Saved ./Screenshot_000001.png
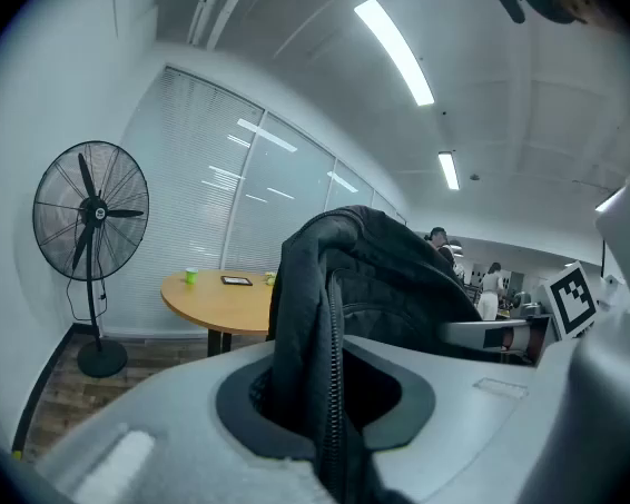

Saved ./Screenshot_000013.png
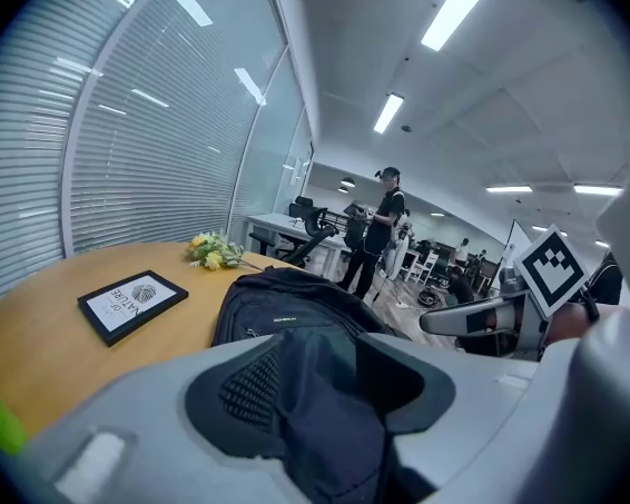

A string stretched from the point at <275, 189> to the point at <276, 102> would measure 1.07 m.
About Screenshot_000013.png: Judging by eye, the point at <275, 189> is 2.15 m from the camera.
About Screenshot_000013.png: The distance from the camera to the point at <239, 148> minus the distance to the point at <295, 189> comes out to -2.22 m.
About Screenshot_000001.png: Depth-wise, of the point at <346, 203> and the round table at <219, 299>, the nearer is the round table at <219, 299>.
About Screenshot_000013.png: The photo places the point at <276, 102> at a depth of 1.27 m.
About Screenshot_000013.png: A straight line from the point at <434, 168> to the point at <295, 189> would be 3.35 m long.
